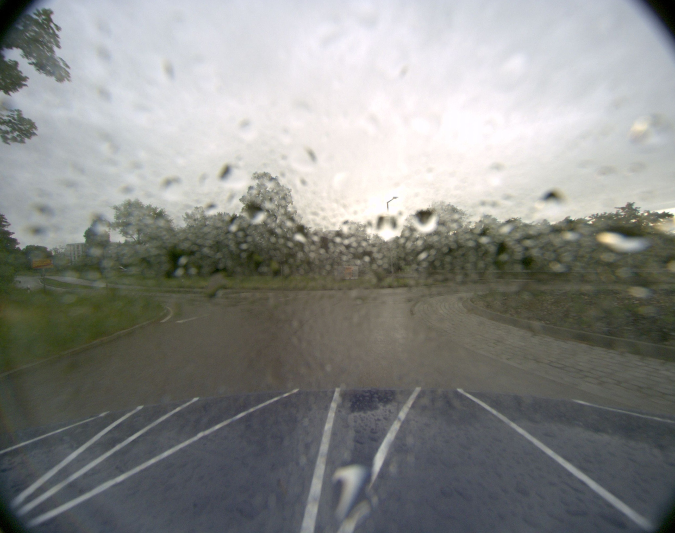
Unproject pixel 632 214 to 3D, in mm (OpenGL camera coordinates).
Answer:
(34342, 6404, -27744)

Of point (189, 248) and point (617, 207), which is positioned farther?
point (189, 248)

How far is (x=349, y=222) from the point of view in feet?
227

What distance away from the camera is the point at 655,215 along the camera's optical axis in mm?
25813

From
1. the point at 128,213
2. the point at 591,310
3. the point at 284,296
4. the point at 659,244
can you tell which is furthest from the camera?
the point at 128,213

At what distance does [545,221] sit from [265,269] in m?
49.2

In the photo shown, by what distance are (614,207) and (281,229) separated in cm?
5258

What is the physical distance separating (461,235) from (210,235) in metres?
51.1

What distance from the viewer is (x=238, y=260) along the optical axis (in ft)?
180

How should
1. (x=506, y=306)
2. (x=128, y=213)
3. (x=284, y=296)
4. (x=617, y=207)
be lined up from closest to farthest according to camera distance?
(x=506, y=306)
(x=284, y=296)
(x=617, y=207)
(x=128, y=213)

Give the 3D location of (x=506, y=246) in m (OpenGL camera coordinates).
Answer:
(26.31, 3.57, -37.23)

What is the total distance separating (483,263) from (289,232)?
41692mm

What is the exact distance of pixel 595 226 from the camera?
2683 cm

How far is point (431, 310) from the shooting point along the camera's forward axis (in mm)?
9324

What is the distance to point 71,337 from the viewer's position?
199 inches

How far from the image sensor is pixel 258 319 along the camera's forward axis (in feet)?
28.2

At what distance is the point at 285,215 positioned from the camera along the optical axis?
4532 centimetres

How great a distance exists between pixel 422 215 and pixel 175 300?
46395mm

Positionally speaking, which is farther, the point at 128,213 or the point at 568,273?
the point at 128,213

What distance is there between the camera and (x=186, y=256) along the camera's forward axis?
177 feet

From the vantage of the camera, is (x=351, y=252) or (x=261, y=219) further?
(x=351, y=252)

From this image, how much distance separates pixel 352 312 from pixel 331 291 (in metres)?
11.3

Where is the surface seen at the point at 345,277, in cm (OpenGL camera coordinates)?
(98, -121, -3294)
